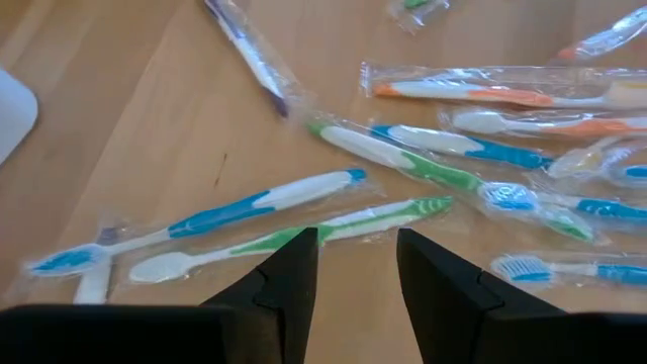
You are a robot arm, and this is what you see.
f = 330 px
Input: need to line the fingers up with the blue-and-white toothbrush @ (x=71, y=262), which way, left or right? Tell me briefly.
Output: With respect to the fingers, the blue-and-white toothbrush @ (x=71, y=262) is located on the left.
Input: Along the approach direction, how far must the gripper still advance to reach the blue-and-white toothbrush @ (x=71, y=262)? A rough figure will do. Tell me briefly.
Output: The along-axis distance from the fingertips to the blue-and-white toothbrush @ (x=71, y=262) works out to 2 in.
